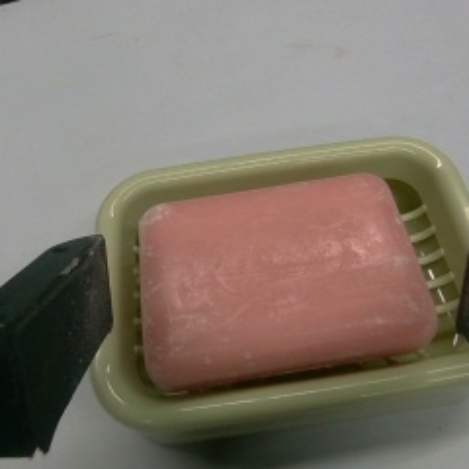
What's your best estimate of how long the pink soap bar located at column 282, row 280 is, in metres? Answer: around 0.076 m
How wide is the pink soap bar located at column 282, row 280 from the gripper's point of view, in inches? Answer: around 2.0 in
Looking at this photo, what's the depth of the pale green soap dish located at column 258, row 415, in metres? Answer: around 0.110 m
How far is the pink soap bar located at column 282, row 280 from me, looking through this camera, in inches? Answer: around 4.4 in
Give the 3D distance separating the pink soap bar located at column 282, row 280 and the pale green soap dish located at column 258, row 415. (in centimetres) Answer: around 3.6 cm
